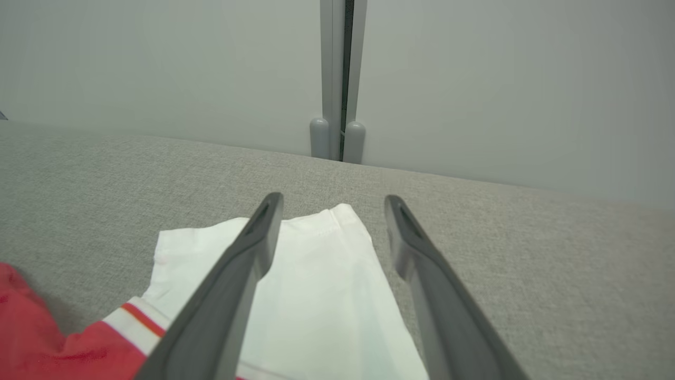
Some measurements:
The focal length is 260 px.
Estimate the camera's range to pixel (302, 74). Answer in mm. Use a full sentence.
The camera is separated from pixel (302, 74) by 447 millimeters.
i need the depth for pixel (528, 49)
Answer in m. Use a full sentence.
In camera coordinates, pixel (528, 49) has a depth of 0.359 meters.
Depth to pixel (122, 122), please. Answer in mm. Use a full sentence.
In this image, the depth of pixel (122, 122) is roughly 606 millimeters.
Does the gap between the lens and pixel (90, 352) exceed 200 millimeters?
No.
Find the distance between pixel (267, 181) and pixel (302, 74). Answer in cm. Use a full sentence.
A string stretched from pixel (267, 181) to pixel (302, 74) would measure 30.1 centimeters.
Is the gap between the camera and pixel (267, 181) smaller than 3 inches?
No.
